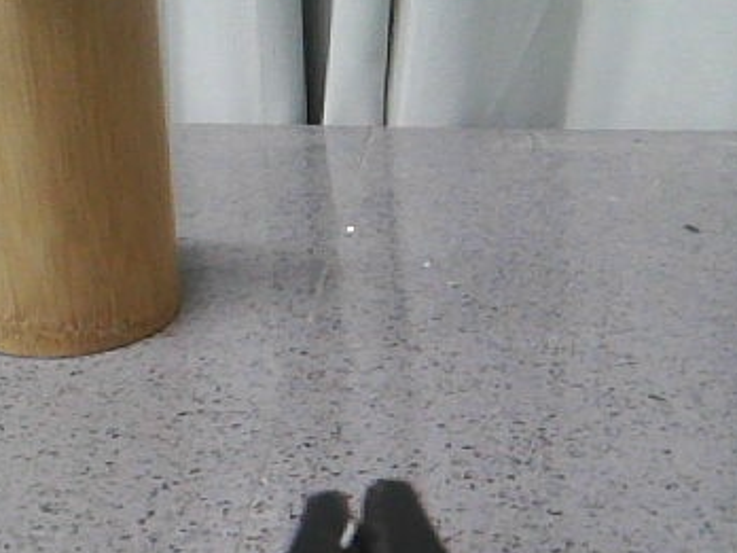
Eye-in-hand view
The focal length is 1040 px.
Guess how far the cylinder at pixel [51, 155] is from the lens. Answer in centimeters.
33.9 cm
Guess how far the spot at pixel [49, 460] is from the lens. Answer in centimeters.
30.6 cm
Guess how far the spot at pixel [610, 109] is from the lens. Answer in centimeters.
69.5 cm
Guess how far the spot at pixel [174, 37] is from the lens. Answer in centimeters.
69.1 cm
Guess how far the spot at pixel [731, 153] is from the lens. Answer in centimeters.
61.6 cm
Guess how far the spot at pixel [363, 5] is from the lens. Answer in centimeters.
65.6 cm
